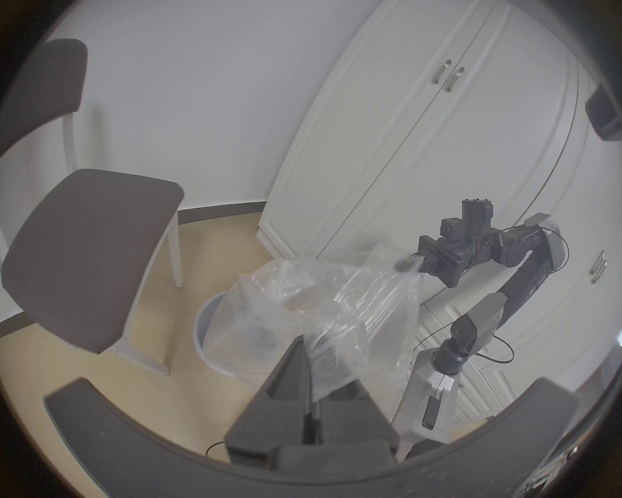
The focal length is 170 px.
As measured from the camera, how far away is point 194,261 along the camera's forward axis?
673mm

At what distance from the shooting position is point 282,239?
830mm

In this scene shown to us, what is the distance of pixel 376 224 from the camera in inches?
20.82

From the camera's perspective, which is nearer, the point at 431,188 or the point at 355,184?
the point at 431,188

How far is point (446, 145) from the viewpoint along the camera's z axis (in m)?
0.33

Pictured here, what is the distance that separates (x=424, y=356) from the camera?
1.201ft

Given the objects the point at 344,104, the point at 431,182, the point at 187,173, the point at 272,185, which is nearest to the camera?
the point at 431,182

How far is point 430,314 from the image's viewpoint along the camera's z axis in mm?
474

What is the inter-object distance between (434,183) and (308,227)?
0.49m

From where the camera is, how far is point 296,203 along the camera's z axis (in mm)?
716

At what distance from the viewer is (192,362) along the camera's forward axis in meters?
0.42

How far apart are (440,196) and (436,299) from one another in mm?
323

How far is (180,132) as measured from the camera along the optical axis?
45.7 cm

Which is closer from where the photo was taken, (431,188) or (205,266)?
(431,188)

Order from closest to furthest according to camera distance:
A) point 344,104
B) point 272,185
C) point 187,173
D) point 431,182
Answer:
point 431,182 → point 344,104 → point 187,173 → point 272,185

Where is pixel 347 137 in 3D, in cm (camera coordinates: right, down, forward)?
(12.8, -38.6, 50.4)

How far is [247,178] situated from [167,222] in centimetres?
71.5

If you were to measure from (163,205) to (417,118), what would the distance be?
0.68 m

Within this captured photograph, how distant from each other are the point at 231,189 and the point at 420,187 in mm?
894

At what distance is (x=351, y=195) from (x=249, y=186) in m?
0.66

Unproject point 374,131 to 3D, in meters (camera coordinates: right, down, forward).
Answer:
(0.205, -0.375, 0.446)

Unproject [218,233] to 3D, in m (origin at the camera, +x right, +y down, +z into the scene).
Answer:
(-0.507, -0.088, 0.853)
